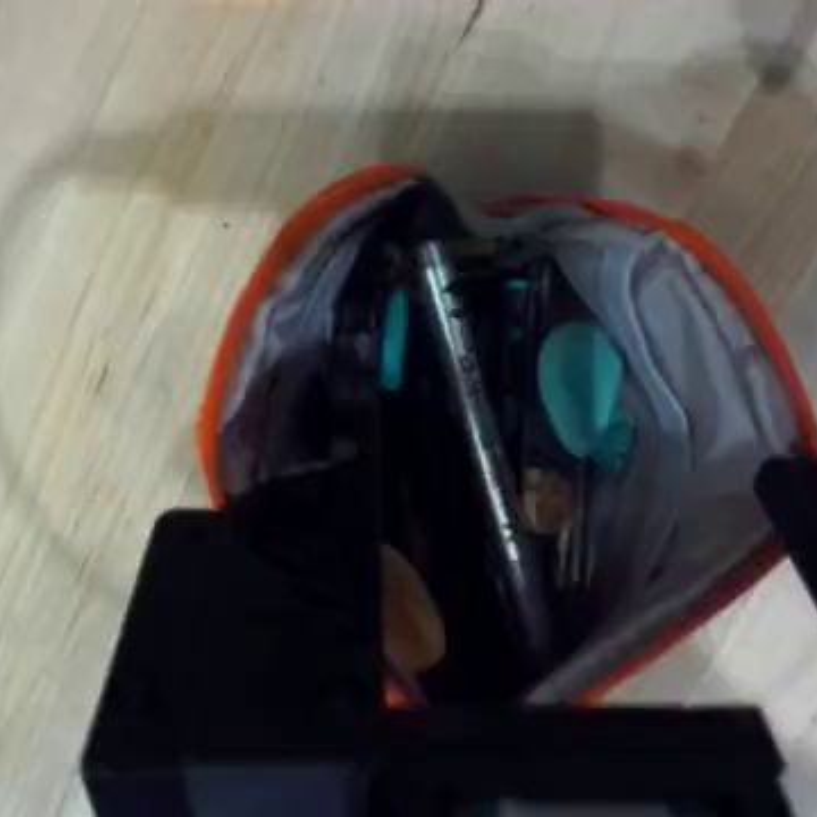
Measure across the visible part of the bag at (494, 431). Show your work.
Real size ~ 12.2 cm
Edges: (392, 543), (683, 225)
Size in the image = sqrt((683 - 392)**2 + (543 - 225)**2) = 431 px
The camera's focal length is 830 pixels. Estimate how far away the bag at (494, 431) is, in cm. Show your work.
Distance = focal length * real size / size in the image = 830 * 12.2 / 431 = 23.5 cm
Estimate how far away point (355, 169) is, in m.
0.268
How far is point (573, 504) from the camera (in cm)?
25.2
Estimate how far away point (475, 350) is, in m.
0.241
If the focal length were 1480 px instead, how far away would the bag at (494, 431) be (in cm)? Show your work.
Distance = focal length * real size / size in the image = 1480 * 12.2 / 431 = 41.9 cm
